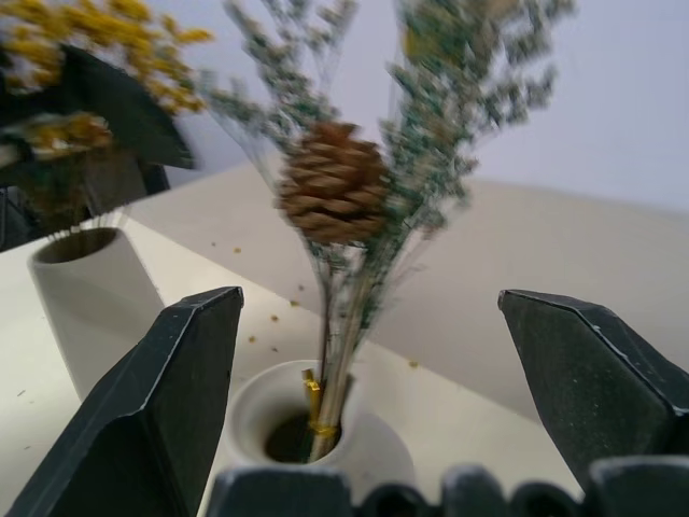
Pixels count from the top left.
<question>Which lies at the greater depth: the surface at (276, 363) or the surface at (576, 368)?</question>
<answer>the surface at (276, 363)</answer>
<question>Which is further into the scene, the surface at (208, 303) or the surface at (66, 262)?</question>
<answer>the surface at (66, 262)</answer>
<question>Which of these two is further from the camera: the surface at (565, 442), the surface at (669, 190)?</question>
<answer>the surface at (669, 190)</answer>
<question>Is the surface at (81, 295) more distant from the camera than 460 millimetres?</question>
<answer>no</answer>
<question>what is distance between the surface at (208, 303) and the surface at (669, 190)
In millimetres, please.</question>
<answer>594 millimetres</answer>
